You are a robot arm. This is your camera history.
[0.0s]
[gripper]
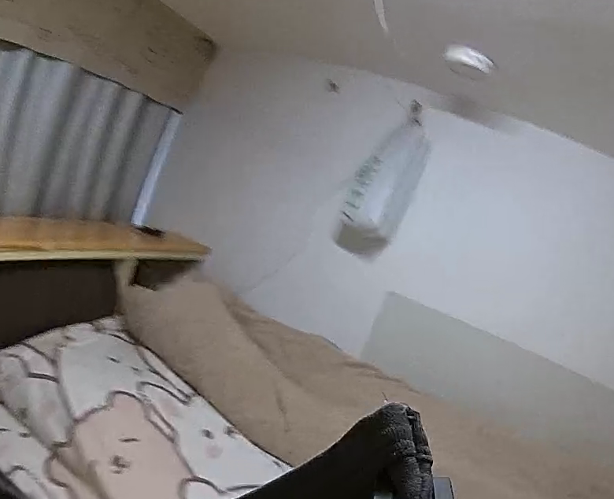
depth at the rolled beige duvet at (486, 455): 967 mm
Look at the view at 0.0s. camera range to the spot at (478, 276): 1194 mm
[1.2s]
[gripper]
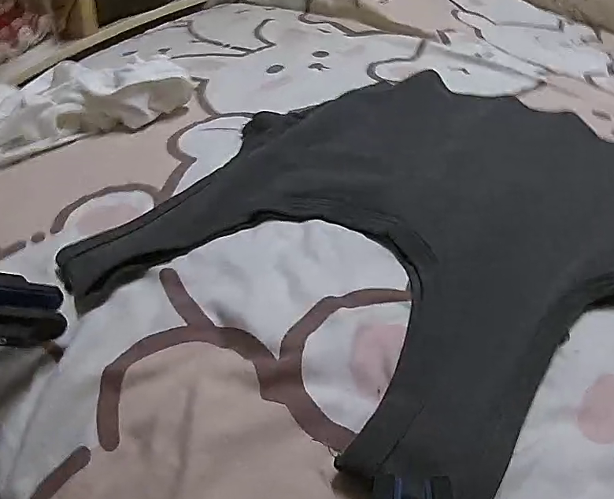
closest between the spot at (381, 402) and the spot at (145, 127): The spot at (381, 402)
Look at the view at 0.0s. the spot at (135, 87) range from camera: 1313 mm
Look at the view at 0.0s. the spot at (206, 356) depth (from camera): 1076 mm
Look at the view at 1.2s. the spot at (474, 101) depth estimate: 462 mm
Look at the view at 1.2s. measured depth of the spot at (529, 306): 232 mm
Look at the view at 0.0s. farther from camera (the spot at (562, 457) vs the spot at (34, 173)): The spot at (34, 173)
